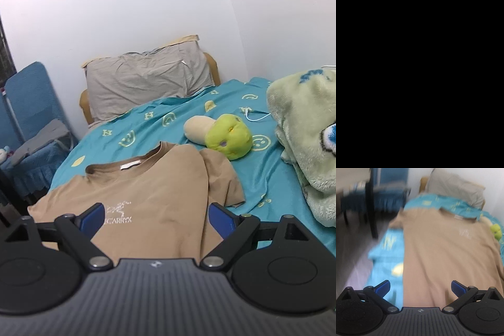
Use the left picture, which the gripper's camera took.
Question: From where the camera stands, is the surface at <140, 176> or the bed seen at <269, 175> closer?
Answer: bed seen at <269, 175>

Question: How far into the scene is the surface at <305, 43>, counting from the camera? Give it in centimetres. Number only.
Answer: 54.5

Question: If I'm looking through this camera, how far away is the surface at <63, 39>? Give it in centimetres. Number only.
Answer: 89.8

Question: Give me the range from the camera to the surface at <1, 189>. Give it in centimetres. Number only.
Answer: 61.6

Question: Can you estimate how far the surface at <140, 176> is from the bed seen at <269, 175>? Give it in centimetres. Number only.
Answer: 27.8

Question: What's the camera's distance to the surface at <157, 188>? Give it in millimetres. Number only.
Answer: 381

